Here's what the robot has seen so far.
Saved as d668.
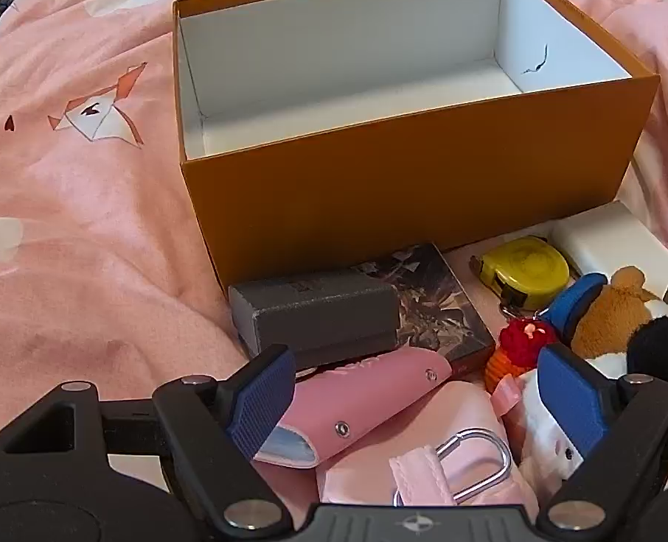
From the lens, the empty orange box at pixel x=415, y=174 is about 0.298 m away.
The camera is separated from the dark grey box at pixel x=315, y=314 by 0.267 m.
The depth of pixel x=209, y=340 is 0.301 m.
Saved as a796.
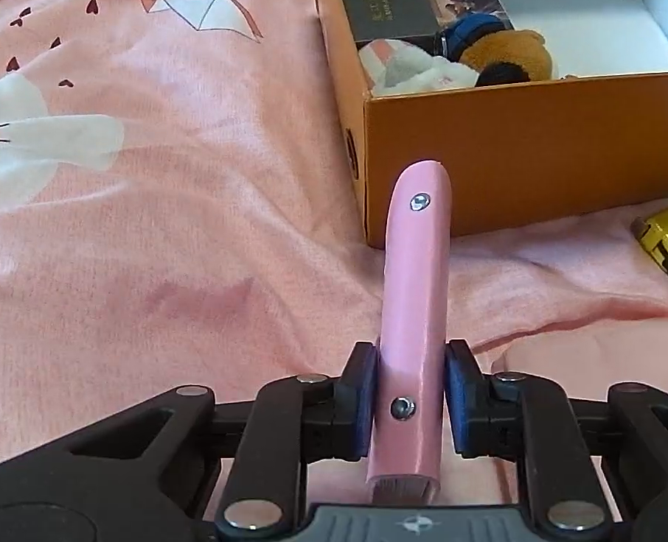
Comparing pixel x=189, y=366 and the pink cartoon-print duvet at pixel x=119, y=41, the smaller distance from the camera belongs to pixel x=189, y=366.
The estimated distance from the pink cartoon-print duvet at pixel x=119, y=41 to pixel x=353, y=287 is 0.255 m.
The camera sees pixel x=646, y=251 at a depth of 0.293 m.
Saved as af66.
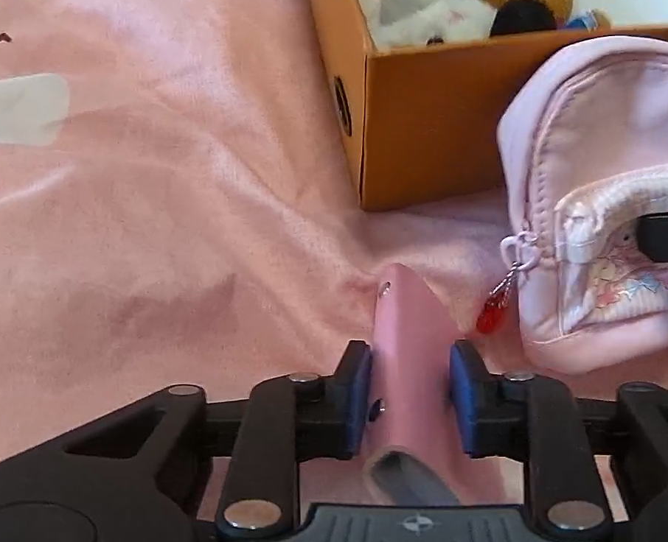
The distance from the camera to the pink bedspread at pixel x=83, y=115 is 0.214 m.
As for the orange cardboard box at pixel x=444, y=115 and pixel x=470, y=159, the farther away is pixel x=470, y=159.
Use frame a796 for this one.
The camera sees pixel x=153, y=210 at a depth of 0.237 m.
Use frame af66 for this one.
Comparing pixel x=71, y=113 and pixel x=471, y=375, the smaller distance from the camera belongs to pixel x=471, y=375.
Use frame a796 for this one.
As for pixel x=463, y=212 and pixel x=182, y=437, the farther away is pixel x=463, y=212.
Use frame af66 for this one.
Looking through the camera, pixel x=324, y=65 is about 0.276 m away.
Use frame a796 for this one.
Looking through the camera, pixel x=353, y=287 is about 0.259 m away.
